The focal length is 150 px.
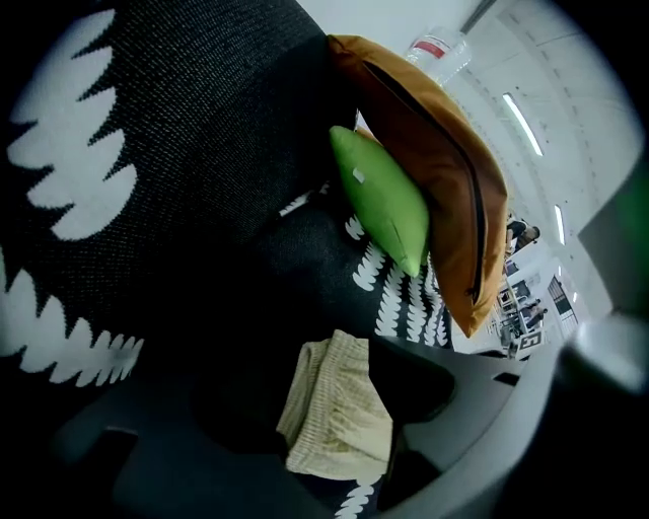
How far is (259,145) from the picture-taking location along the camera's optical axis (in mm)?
110

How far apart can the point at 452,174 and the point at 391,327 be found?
0.802 feet

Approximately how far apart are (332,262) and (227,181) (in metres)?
0.174

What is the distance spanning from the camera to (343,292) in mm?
220

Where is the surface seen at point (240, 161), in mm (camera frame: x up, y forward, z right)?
(83, 104, -68)

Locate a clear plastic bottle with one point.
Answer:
(437, 52)

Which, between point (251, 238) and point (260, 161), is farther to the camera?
point (251, 238)

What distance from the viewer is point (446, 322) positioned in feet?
1.045

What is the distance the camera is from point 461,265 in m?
0.191

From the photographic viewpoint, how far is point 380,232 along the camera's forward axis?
268 mm

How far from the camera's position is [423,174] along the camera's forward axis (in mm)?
195

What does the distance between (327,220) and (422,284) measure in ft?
0.920

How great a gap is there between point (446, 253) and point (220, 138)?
0.314 metres

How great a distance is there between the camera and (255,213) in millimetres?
160

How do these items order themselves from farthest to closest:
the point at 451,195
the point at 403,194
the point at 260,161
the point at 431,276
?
the point at 431,276 → the point at 403,194 → the point at 451,195 → the point at 260,161

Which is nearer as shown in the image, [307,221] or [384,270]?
[307,221]

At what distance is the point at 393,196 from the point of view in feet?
0.743

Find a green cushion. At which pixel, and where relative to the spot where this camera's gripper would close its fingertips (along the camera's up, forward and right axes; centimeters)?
(385, 198), offset (16.0, 12.1, 9.4)

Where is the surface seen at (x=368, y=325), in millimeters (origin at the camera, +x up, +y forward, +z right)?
(-92, 209, 65)
